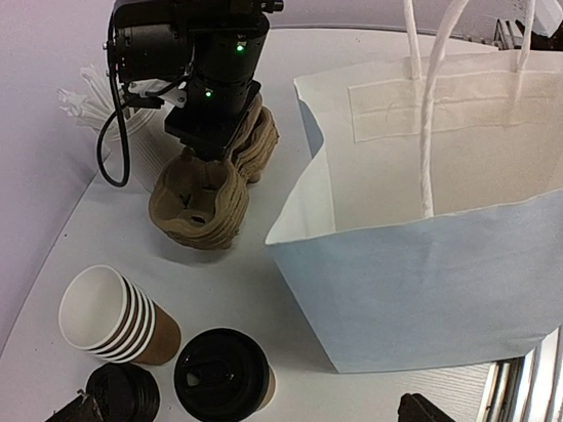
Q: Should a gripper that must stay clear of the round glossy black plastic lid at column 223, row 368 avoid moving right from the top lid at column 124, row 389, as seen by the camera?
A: yes
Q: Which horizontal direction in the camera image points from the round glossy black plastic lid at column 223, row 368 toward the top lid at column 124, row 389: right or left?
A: left
